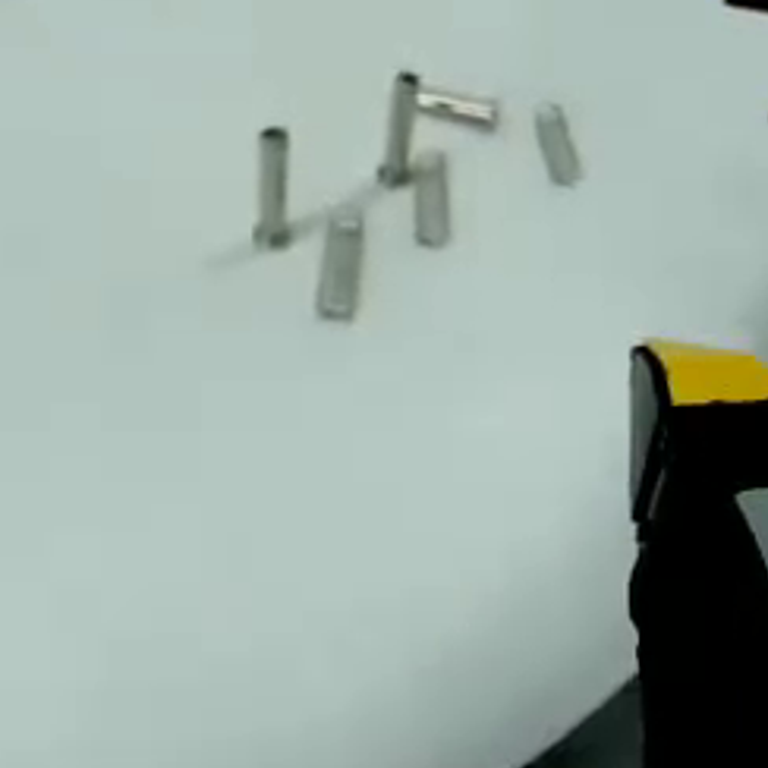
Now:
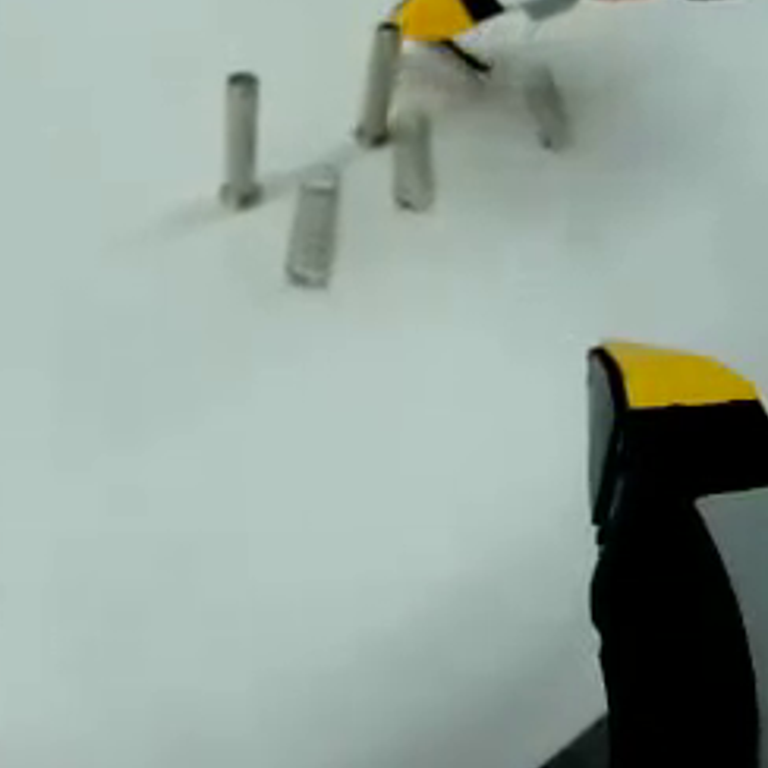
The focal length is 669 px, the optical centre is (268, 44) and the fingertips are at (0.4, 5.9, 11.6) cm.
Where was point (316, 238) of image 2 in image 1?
[343, 274]
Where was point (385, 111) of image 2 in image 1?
[405, 152]
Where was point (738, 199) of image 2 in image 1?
[743, 220]
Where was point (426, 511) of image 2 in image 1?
[457, 521]
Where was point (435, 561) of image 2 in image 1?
[470, 565]
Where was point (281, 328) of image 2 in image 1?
[311, 362]
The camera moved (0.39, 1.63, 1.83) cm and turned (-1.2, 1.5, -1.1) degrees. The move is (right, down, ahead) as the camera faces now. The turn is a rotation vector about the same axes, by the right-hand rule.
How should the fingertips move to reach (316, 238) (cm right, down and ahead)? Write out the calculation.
Match in image 1: (343, 274)
Lens distortion: too large to triangulate
Depth by eye ≈ 24.4 cm
Right of the camera ≈ 1.8 cm
Down from the camera ≈ 7.3 cm
From the fingertips = (right, down, depth) - fingertips = (1.8, 7.3, 24.4) - (0.4, 5.9, 11.6) = (1.4, 1.4, 12.8) cm
Between the fingers? no
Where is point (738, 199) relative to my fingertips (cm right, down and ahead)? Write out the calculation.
Match in image 1: (743, 220)
Lens distortion: too large to triangulate
Depth by eye ≈ 25.9 cm
Right of the camera ≈ 22.7 cm
Down from the camera ≈ 7.5 cm
From the fingertips = (right, down, depth) - fingertips = (22.7, 7.5, 25.9) - (0.4, 5.9, 11.6) = (22.3, 1.6, 14.3) cm
Between the fingers? no
